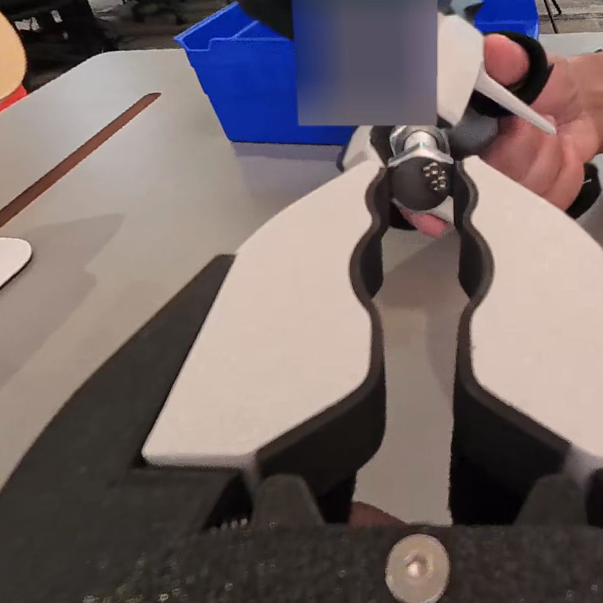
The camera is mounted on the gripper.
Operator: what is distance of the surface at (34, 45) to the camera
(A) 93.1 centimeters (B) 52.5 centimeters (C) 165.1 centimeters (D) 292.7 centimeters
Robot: D
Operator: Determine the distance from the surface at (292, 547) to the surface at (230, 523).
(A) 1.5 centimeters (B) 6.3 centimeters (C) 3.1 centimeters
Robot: A
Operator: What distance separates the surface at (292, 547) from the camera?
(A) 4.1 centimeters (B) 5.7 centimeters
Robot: B
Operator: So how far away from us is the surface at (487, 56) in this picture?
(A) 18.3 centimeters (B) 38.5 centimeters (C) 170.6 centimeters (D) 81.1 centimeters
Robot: A
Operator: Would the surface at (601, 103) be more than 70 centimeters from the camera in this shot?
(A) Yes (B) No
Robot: B
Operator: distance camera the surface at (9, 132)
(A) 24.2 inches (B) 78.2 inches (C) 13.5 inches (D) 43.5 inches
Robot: A
